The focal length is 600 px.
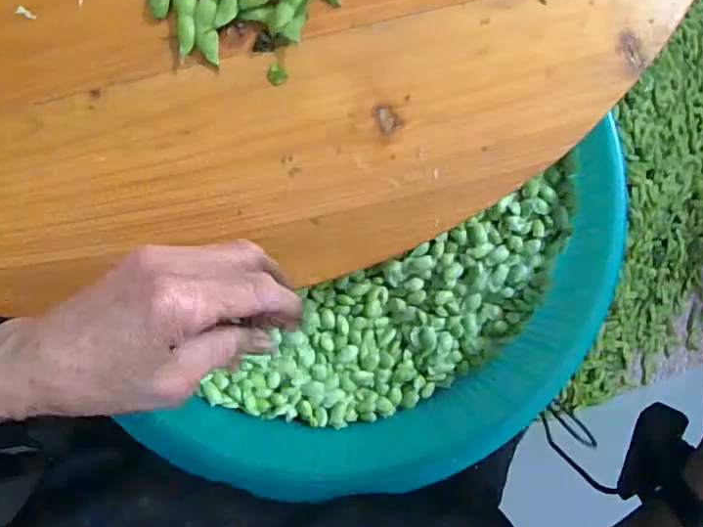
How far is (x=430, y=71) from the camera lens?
0.320 m

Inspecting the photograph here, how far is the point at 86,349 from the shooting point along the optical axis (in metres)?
0.234

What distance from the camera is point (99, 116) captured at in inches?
12.45

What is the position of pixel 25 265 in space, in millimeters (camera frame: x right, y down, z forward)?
(-193, 8, 324)

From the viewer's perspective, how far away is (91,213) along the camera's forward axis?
32.2cm

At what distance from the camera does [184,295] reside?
240 mm

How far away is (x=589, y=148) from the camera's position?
1.325 ft

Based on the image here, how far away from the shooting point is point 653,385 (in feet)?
3.740

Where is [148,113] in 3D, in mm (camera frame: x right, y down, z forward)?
(-114, -84, 318)

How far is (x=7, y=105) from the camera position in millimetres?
316

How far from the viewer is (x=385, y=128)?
32.1cm
